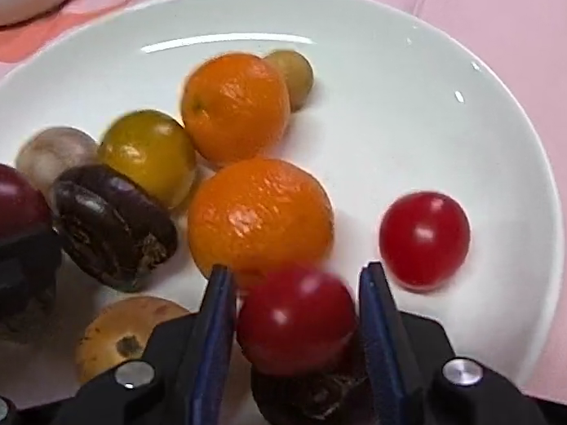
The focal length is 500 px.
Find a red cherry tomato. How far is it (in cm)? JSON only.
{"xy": [422, 229], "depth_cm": 15.2}
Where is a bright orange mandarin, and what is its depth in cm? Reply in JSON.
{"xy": [263, 214], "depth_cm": 14.2}
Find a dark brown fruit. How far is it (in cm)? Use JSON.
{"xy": [118, 232], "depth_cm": 14.8}
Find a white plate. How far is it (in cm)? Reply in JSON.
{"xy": [404, 111], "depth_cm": 21.5}
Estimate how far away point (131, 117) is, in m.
0.181
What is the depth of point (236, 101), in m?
0.183
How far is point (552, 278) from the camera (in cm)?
13.3
